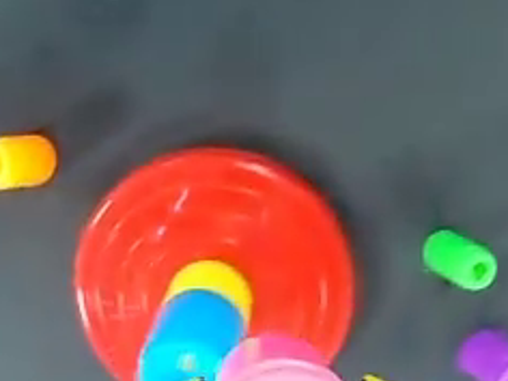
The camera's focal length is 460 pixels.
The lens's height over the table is 27.7 cm.
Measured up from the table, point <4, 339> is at 0.0 cm.
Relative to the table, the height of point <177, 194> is 2.2 cm.
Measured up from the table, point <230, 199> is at 2.2 cm.
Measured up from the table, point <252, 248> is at 2.3 cm.
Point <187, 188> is 2.2 cm above the table.
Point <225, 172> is 2.1 cm above the table.
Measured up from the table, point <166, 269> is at 2.4 cm.
